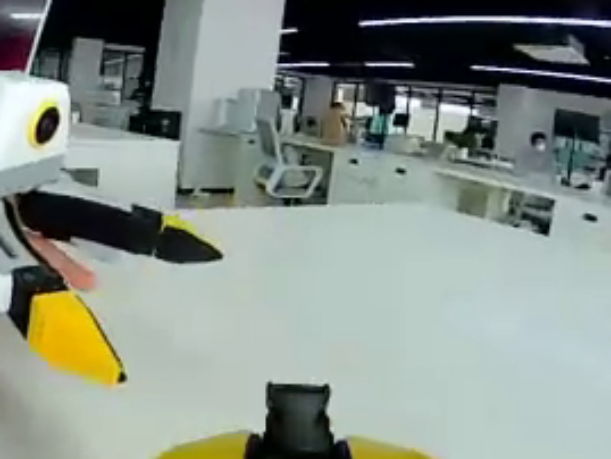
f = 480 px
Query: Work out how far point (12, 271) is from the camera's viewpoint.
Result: I'd say 18.6 cm.
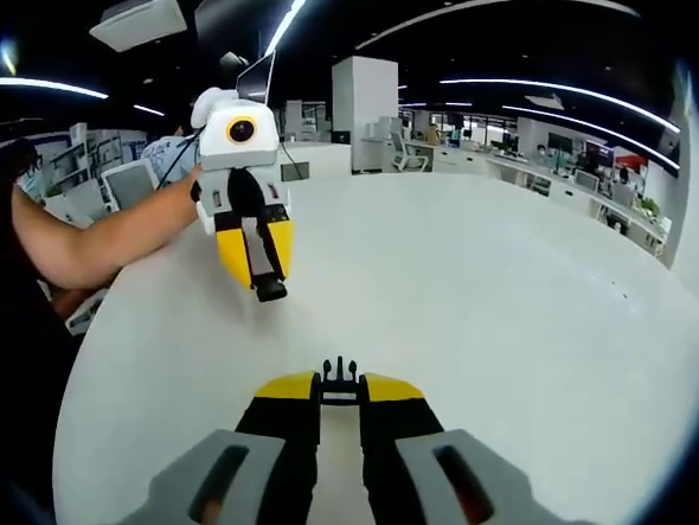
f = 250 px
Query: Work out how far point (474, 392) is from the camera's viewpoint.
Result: I'd say 12.2 cm.
